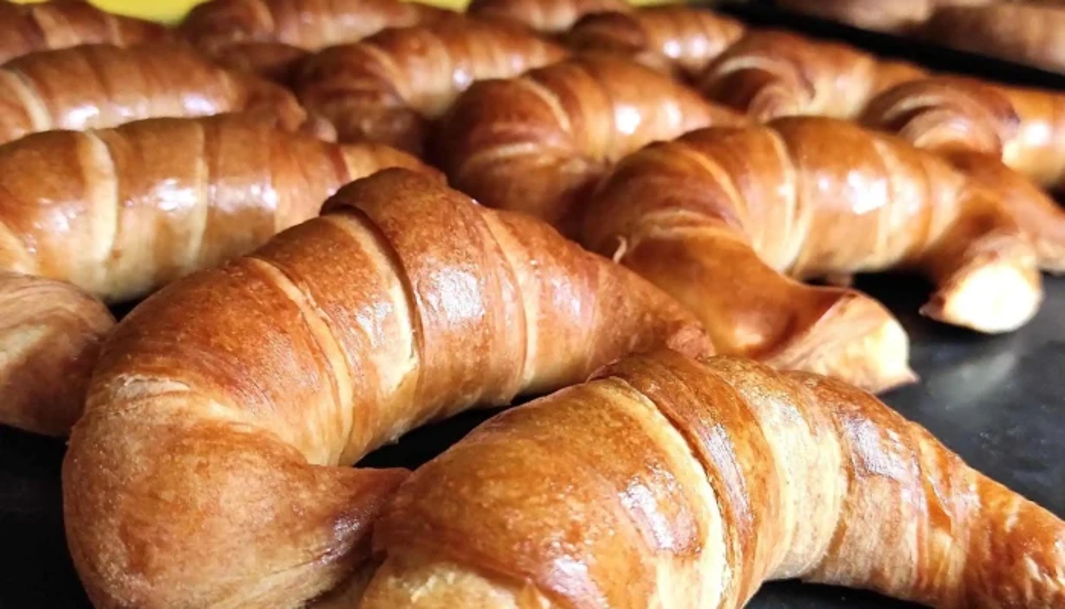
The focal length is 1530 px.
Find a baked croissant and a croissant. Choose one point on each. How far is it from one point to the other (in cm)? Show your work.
Baked croissant: at (814, 232), depth ≈ 45.4 cm
Croissant: at (562, 131), depth ≈ 47.5 cm
Gap in the image plane ≈ 8.1 cm
Depth gap = 47.5 − 45.4 = 2.1 cm
Distance = √(gap in the image plane² + depth gap²) = √(8.1² + 2.1²) = 8.4 cm
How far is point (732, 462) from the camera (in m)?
0.32
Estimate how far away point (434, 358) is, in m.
0.36
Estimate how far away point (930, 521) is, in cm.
34.6
